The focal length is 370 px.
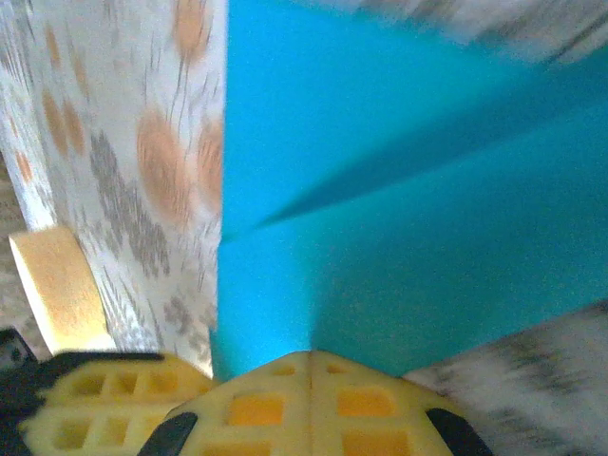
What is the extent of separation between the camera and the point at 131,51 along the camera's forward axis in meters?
0.120

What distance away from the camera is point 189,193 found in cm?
11.8

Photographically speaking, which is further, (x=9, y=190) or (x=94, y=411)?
(x=9, y=190)

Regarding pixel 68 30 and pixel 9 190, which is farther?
pixel 9 190

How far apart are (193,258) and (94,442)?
6.1 cm

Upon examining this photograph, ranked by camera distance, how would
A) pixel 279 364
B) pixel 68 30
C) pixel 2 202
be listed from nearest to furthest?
pixel 279 364
pixel 68 30
pixel 2 202

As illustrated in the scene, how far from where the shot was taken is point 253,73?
0.078m

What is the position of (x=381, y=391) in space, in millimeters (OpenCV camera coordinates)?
(14, 31, 70)

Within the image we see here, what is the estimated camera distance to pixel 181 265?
140 millimetres

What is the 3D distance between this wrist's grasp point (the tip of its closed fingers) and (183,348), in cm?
9.5

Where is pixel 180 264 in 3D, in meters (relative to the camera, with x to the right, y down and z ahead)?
(-0.048, 0.014, 0.141)

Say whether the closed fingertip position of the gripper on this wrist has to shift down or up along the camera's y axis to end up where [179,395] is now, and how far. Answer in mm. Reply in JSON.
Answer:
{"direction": "down", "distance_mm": 23}

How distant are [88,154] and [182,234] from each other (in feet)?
0.324

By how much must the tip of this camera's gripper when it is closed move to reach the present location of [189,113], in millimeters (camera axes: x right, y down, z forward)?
(-34, -68, 11)

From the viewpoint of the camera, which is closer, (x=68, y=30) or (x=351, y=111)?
(x=351, y=111)

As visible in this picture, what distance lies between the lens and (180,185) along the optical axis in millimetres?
122

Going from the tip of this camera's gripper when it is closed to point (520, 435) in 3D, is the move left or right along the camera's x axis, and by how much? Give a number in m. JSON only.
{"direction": "right", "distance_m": 0.033}

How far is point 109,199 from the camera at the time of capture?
18.6cm

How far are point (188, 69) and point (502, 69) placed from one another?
8.0 centimetres

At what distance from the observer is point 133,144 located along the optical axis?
14.2 cm

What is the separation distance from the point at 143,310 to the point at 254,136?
151 mm

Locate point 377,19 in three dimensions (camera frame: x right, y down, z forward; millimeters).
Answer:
(11, -31, 55)

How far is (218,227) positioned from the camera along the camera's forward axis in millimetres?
111

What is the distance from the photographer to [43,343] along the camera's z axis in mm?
631

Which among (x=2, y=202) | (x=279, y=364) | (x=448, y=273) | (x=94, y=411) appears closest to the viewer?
(x=448, y=273)

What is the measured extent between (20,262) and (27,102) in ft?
0.385

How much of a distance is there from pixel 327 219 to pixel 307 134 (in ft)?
0.055
